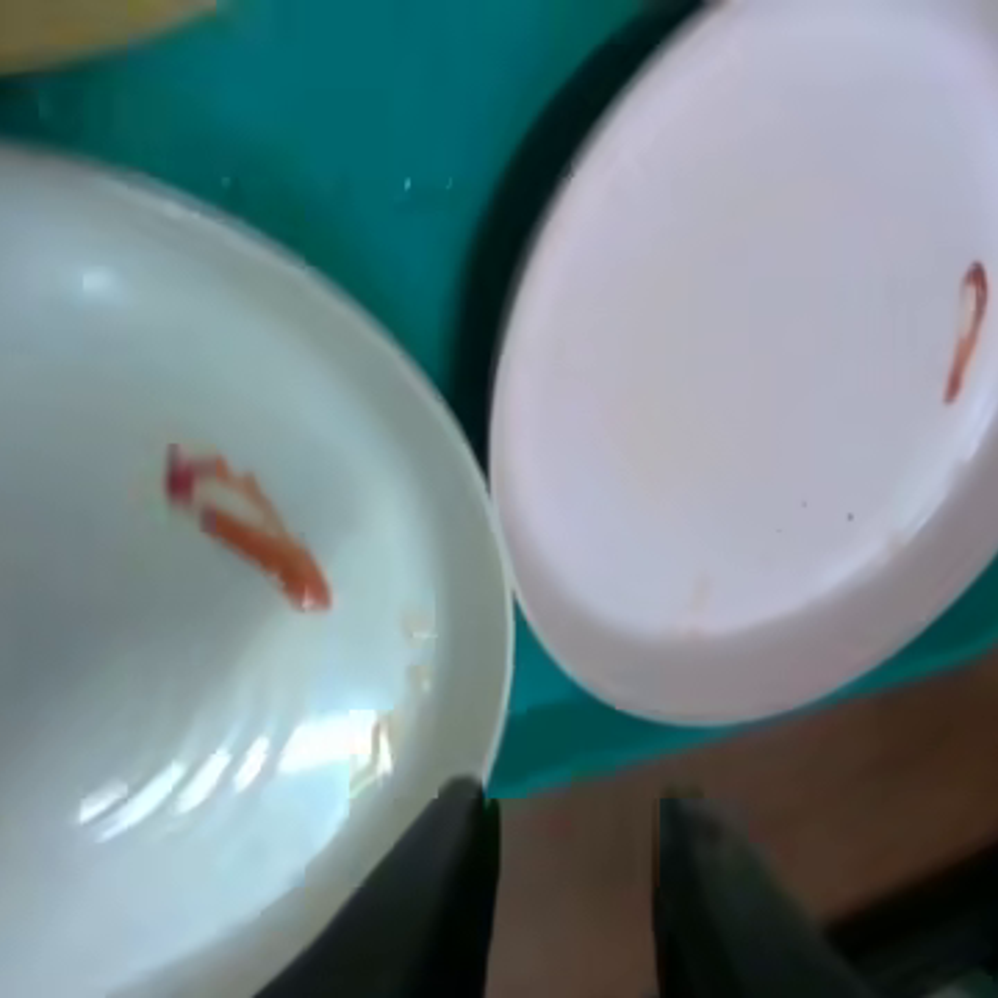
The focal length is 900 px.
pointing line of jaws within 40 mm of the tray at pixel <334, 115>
no
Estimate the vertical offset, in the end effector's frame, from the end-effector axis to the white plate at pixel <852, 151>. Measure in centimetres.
up by 5.4
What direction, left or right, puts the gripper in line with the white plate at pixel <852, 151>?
right
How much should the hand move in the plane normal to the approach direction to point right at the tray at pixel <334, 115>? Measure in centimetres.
left by 4.0, then up by 6.4
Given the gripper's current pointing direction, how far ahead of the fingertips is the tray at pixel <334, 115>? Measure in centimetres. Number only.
9.3
